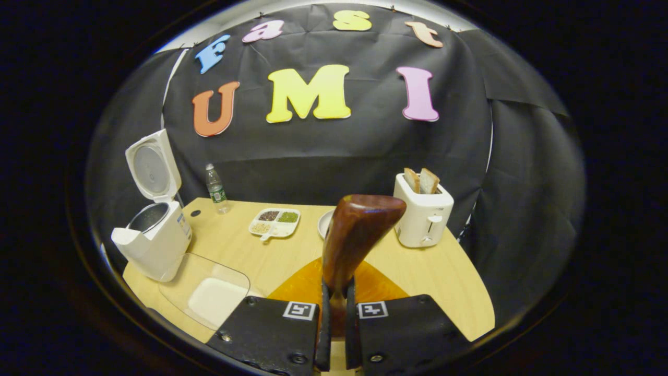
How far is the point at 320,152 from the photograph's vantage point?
68.1 centimetres

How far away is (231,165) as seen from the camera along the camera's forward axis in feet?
2.32

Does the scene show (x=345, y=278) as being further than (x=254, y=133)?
No

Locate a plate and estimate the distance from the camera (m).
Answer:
[323,225], 0.507 m

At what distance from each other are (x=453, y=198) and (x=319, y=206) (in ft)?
2.20

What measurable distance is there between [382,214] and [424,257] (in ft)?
1.36

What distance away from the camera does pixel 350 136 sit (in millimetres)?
652

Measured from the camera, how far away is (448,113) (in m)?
0.55

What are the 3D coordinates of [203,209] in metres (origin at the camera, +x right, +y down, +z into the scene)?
(-0.638, 0.097, 0.626)

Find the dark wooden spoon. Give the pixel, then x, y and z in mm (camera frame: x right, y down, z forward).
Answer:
(355, 237), at (9, 23, 71)

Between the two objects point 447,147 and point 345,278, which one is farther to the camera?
point 447,147

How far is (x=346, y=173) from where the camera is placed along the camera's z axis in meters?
0.71

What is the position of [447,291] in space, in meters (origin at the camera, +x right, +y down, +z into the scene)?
(0.252, 0.253, 0.246)

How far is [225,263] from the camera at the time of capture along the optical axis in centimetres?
35.0

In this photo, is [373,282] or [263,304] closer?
[263,304]

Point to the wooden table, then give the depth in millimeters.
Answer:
(443, 276), 290 millimeters

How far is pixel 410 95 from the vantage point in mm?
550

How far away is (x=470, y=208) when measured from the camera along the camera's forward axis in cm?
71.6

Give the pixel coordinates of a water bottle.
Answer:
[213, 187]

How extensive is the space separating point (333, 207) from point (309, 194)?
6.46 inches

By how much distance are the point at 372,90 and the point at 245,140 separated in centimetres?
61.9
